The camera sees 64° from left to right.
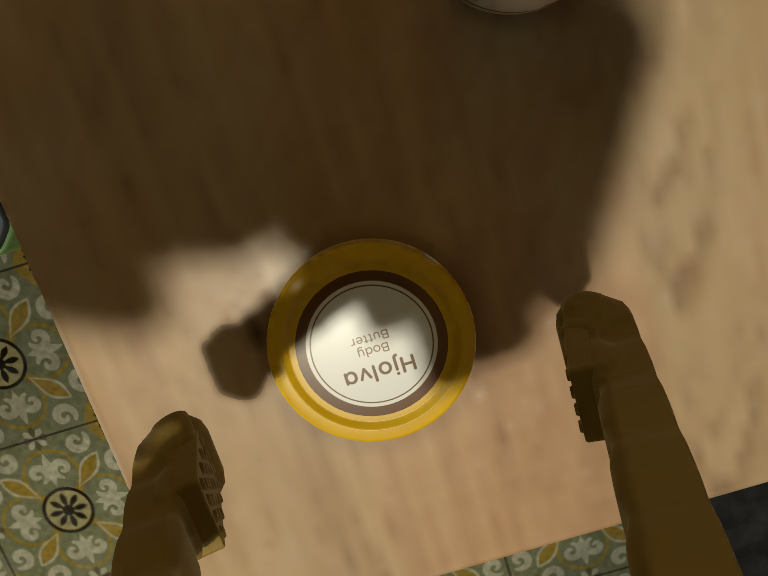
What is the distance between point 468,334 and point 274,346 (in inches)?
2.54

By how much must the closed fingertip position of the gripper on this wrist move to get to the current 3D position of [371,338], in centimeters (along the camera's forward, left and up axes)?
(3.6, 0.5, 1.2)

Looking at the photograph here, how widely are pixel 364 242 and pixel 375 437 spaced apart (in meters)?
0.068

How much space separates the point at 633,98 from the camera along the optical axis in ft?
0.654

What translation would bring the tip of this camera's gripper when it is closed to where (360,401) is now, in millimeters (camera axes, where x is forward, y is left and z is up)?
(40, 9, -10)

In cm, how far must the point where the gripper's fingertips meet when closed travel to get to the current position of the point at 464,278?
5.8

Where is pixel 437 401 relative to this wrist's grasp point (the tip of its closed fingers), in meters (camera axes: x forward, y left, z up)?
(0.040, -0.018, -0.010)

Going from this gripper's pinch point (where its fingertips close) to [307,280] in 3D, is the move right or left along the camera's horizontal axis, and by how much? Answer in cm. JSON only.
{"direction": "left", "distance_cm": 2.5}

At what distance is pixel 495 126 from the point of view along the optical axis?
0.656 feet

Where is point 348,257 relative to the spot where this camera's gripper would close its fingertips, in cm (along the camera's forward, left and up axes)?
(2.8, 1.2, 3.9)

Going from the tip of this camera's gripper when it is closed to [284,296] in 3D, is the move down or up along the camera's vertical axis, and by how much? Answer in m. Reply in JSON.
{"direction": "up", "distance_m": 0.026}

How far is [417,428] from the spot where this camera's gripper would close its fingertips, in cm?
4.8

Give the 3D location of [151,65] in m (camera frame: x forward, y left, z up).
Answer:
(0.192, 0.072, 0.069)

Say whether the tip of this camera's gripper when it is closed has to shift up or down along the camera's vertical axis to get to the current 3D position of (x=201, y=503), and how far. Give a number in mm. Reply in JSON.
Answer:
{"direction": "down", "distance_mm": 18}

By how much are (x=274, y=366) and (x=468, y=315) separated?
67mm

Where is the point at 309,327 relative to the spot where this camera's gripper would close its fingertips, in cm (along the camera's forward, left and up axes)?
(3.4, 2.5, 1.6)

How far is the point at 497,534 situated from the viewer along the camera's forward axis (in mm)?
234

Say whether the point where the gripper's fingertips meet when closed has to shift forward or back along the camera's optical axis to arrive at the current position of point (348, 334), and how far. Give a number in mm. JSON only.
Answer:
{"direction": "forward", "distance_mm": 35}

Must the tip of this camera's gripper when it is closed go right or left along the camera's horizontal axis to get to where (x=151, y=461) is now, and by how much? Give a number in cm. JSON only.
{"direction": "left", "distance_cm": 5.7}

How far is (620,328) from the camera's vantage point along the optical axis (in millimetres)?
145
